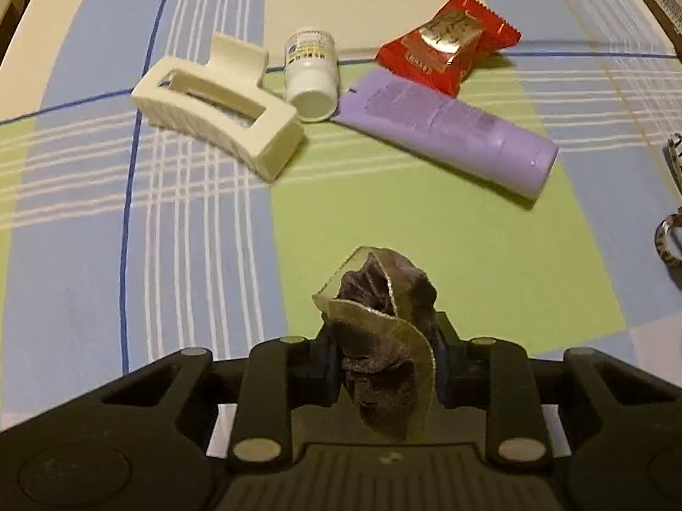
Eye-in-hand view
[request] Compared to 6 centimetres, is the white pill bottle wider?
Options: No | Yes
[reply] No
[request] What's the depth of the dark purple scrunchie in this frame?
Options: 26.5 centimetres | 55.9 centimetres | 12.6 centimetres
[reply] 12.6 centimetres
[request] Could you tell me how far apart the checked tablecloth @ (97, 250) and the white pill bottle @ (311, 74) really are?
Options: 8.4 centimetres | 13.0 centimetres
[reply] 13.0 centimetres
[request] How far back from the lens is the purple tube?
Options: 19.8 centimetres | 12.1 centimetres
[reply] 19.8 centimetres
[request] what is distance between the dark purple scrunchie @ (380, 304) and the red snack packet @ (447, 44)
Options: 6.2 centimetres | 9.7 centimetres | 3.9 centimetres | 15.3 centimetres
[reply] 15.3 centimetres
